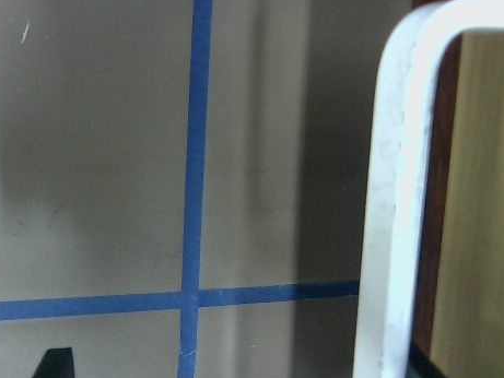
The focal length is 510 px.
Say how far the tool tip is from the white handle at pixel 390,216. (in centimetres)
6.7 centimetres
